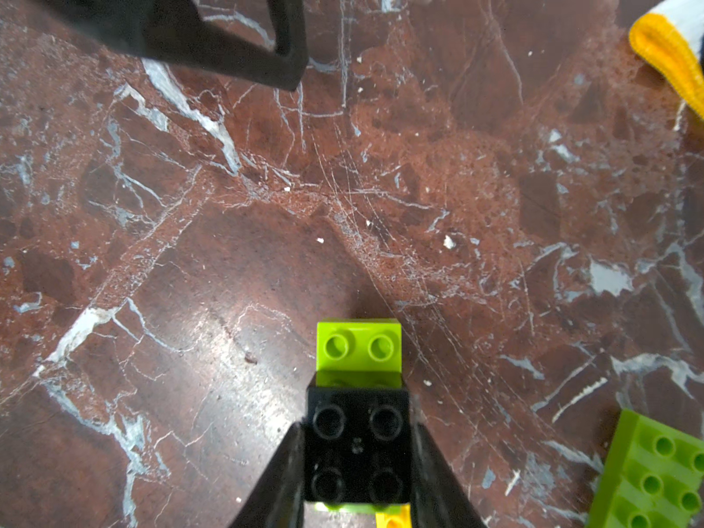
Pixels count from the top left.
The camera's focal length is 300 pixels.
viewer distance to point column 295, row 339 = 15.0 centimetres.
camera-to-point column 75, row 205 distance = 16.2 centimetres.
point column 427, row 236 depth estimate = 14.9 centimetres.
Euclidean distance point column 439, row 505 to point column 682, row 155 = 19.3 centimetres.
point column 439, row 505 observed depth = 6.3 centimetres.
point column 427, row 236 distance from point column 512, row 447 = 10.3 centimetres.
